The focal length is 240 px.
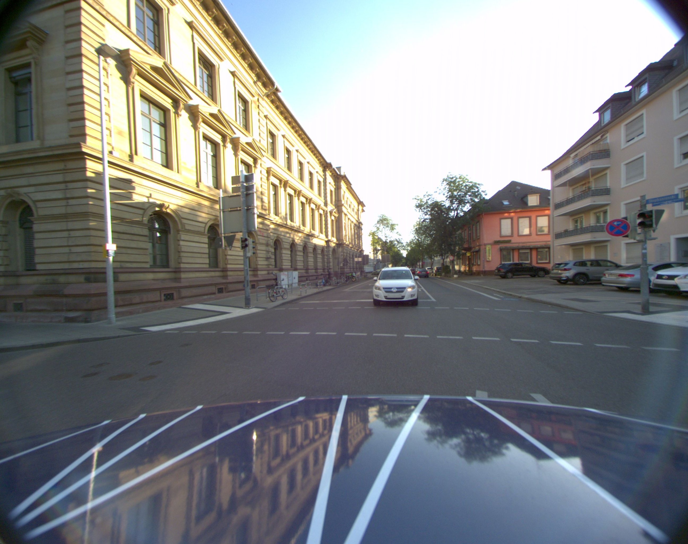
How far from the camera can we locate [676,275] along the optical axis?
29.4 ft

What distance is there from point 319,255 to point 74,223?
23.8 m

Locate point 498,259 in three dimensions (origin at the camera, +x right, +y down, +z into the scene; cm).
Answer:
(1974, -199, 3124)

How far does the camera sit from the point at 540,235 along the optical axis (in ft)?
98.6

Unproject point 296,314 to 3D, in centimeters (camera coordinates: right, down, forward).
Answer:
(-200, 164, 987)

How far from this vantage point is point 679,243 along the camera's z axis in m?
13.5

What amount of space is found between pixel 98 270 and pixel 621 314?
17638 mm

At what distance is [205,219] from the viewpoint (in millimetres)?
12865

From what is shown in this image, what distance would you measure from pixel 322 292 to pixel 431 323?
39.5 feet

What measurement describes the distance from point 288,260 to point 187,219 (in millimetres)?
11395

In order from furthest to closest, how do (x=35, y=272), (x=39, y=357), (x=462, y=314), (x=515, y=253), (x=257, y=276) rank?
(x=515, y=253), (x=257, y=276), (x=35, y=272), (x=462, y=314), (x=39, y=357)

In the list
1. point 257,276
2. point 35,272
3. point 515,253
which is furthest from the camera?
point 515,253

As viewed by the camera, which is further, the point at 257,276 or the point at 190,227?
the point at 257,276

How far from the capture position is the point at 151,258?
1069 cm

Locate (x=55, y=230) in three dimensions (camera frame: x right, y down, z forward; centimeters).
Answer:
(-985, -151, 820)

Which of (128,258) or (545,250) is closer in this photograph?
(128,258)

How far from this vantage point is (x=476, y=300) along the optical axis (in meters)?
12.3

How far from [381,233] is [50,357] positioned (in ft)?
180

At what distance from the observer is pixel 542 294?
1284 cm

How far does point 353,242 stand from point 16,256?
41343 millimetres

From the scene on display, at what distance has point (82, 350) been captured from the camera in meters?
6.13

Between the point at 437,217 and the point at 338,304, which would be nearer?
the point at 338,304

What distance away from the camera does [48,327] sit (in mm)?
8089
